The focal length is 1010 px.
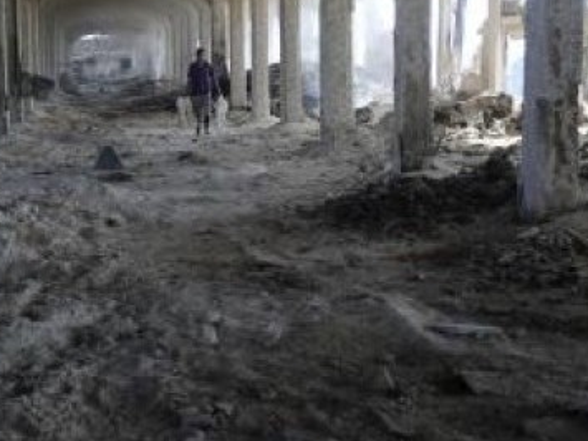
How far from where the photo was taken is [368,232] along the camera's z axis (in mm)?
9805

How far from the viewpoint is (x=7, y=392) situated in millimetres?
5018

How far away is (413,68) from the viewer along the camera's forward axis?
43.6ft

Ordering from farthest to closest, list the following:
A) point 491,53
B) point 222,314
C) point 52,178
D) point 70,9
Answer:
point 70,9 > point 491,53 > point 52,178 > point 222,314

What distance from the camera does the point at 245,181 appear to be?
543 inches

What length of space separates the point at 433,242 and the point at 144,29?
5338cm

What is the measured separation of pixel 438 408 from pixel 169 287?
9.47 feet

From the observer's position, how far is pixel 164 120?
88.4ft

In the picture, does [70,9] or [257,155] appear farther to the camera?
[70,9]

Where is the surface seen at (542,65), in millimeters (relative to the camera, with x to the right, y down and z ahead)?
(2249, -1426, 9560)

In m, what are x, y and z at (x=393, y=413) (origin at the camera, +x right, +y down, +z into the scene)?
(0.45, 0.90, 4.88)

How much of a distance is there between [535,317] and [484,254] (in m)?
1.90

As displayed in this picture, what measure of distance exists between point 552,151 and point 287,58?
1242 centimetres

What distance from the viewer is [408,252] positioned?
8.91 meters

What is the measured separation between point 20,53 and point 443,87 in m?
12.0

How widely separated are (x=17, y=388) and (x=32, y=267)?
114 inches

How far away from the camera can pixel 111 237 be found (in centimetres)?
948

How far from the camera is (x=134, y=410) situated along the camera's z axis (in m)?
4.86

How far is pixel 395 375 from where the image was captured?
214 inches

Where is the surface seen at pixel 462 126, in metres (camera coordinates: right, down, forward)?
(3.48, -1.97, 21.66)

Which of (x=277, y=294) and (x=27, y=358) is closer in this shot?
(x=27, y=358)

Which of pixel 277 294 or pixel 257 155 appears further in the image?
pixel 257 155

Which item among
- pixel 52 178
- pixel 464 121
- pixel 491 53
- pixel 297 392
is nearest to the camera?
pixel 297 392
